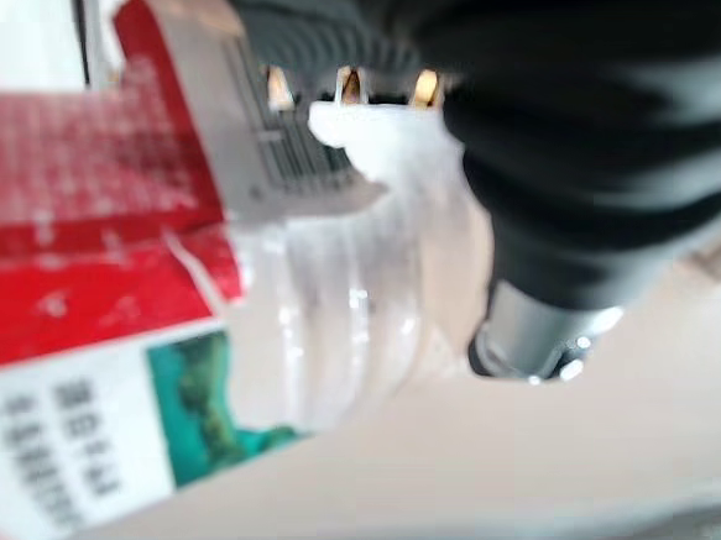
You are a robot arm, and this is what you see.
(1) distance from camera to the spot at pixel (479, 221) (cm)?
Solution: 10 cm
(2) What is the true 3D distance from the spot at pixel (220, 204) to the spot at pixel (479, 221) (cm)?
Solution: 6 cm
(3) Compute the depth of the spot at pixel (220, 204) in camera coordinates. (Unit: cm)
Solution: 7 cm
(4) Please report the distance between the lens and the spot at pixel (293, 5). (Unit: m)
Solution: 0.08 m
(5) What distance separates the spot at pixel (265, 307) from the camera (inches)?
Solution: 3 in
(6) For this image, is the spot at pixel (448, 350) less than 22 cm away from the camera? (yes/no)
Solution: yes
